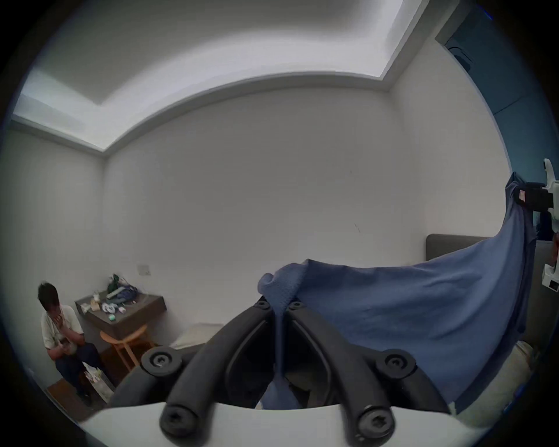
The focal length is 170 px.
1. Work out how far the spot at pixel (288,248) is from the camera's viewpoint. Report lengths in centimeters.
about 108.5 cm
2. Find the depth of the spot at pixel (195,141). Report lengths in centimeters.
about 112.6 cm
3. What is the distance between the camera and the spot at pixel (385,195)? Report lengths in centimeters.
about 105.0 cm
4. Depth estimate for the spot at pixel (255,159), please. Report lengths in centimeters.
about 110.0 cm
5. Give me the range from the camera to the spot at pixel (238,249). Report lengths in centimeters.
about 110.3 cm
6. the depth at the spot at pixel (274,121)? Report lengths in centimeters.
about 109.5 cm
